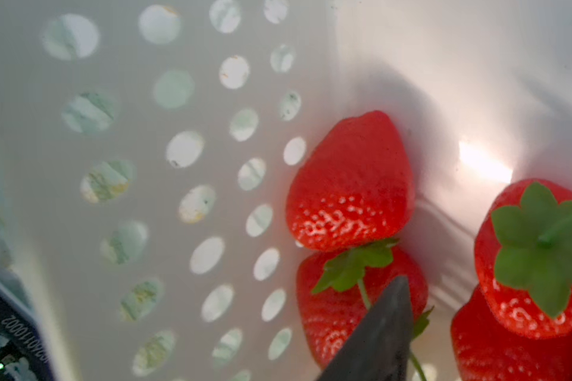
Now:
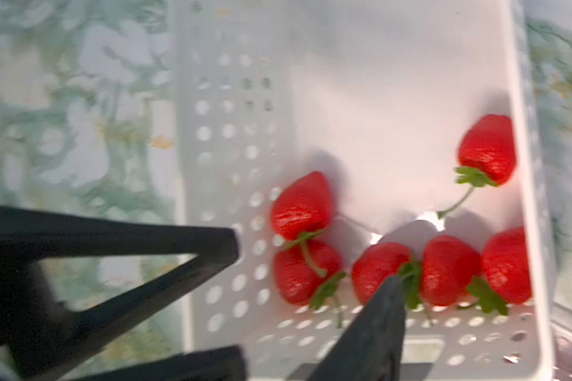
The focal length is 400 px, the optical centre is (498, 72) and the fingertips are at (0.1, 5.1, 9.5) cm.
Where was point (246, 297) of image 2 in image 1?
[247, 348]
